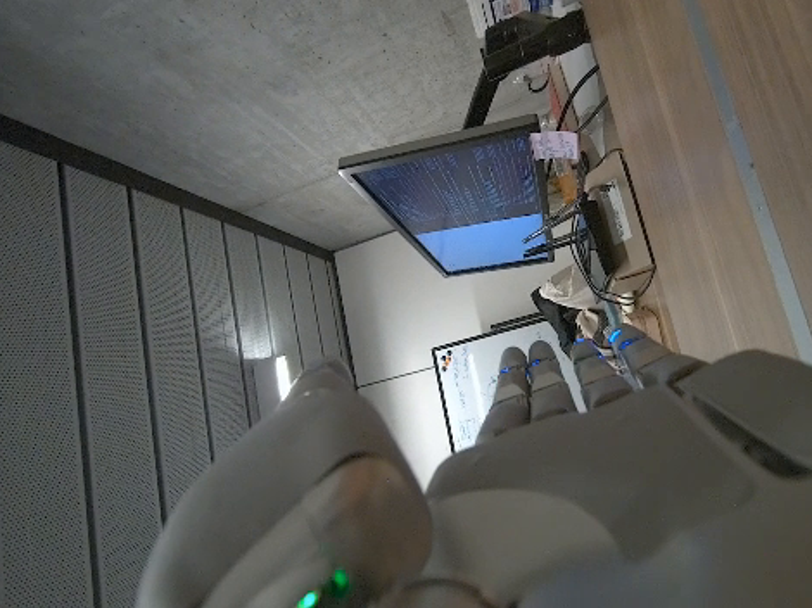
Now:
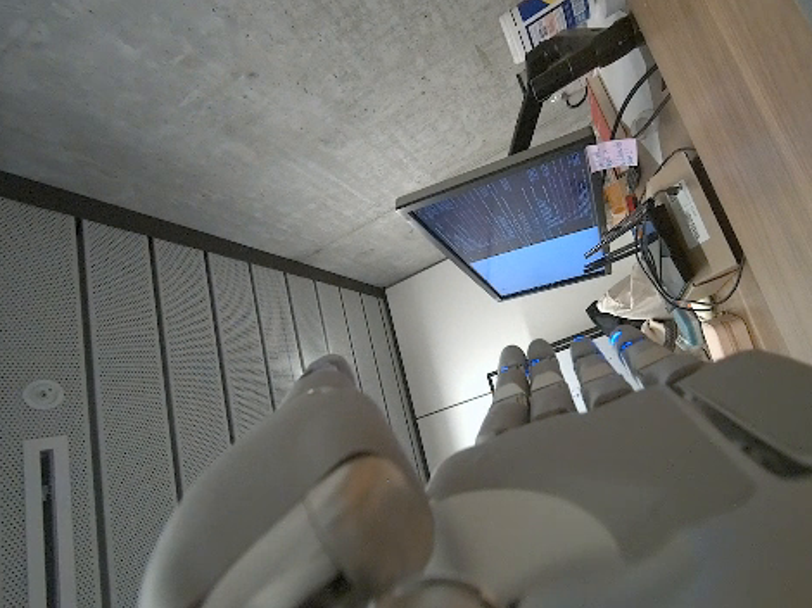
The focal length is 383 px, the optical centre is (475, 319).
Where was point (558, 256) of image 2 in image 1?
[502, 238]
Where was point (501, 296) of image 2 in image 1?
[448, 272]
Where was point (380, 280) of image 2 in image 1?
[330, 243]
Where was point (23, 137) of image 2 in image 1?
out of view
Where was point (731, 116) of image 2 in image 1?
[647, 125]
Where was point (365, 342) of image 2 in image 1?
[308, 307]
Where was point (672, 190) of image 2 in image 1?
[605, 188]
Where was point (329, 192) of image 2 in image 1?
[275, 142]
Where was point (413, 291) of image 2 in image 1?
[363, 257]
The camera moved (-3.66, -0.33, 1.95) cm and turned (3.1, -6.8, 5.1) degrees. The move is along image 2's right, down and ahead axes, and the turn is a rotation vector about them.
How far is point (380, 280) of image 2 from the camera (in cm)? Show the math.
In image 1: (330, 243)
Lens distortion: small
Corrected for the turn = (330, 243) rotated by (-3.1, 6.8, -5.1) degrees = (376, 277)
Parallax in x = 376 - 380 = -4 px, too small to triangulate
Estimated depth: about 252.4 cm
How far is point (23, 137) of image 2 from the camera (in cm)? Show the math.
In image 1: out of view, so can't triangulate
Estimated depth: about 101.7 cm
